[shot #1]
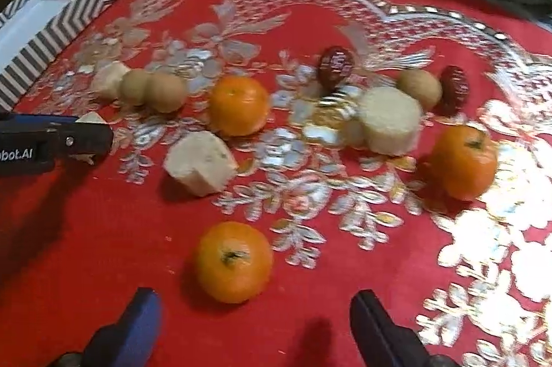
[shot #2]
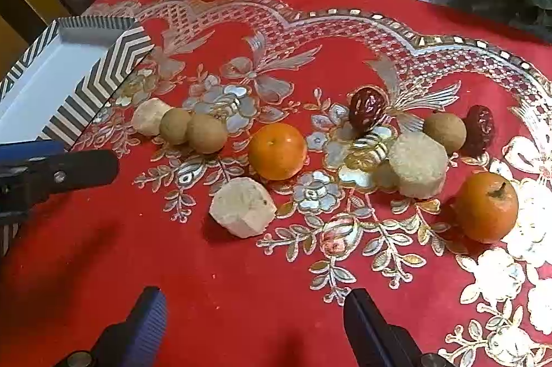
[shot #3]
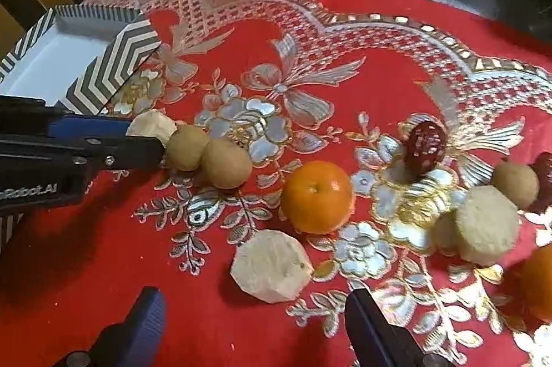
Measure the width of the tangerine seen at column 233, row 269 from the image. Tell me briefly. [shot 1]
Close to 3.2 cm.
